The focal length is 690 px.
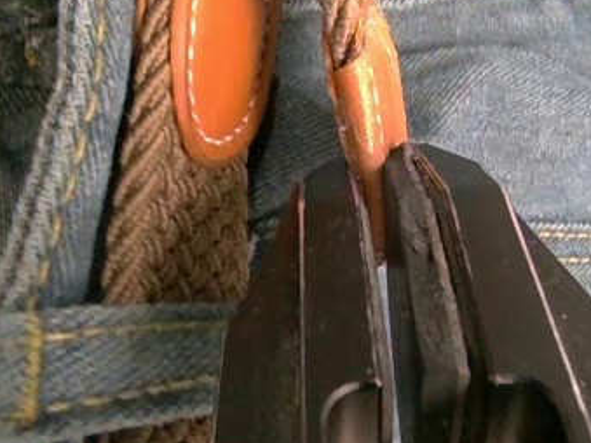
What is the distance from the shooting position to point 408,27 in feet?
0.446

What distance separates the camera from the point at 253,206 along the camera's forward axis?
113 millimetres

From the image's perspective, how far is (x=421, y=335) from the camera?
0.214 feet

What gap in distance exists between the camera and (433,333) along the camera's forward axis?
0.065 metres

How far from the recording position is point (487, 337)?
0.062 metres

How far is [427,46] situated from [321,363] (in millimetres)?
93

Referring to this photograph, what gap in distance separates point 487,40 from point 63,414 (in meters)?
0.111

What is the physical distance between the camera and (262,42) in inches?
4.08

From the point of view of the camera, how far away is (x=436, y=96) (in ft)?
0.430

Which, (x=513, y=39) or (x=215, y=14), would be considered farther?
(x=513, y=39)

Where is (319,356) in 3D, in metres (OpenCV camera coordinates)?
(0.002, 0.012, 0.062)

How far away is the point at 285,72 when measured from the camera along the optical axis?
119 mm

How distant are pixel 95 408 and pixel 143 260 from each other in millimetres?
19

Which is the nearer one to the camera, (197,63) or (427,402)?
(427,402)

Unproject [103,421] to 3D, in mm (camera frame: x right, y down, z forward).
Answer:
(-20, 21, 76)

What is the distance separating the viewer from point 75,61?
0.278 ft

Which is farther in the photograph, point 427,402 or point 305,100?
point 305,100

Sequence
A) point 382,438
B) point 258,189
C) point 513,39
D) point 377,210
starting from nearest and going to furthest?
1. point 382,438
2. point 377,210
3. point 258,189
4. point 513,39

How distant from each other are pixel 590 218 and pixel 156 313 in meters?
0.103

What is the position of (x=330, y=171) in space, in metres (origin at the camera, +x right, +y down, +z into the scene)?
(0.004, -0.006, 0.083)

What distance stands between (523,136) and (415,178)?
66mm

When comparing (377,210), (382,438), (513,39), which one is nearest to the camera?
(382,438)

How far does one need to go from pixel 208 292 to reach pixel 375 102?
34mm
